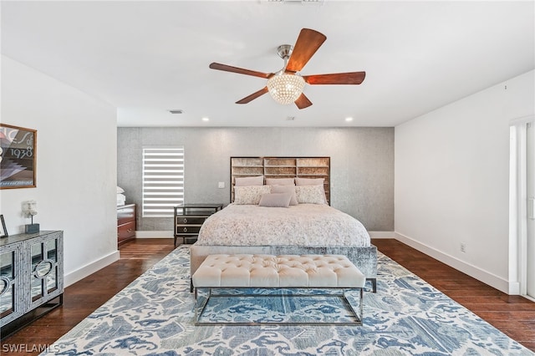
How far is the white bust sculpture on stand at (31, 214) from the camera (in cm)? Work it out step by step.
Endpoints: (30, 200), (32, 234)
Physical size ≈ 33.6 cm
Size in pixels = sqrt((32 - 30)^2 + (234 - 200)^2) = 34 px
Focal length ≈ 270 px
Depth = focal length * physical size / size in pixels = 270 * 33.6 / 34 = 266.8 cm
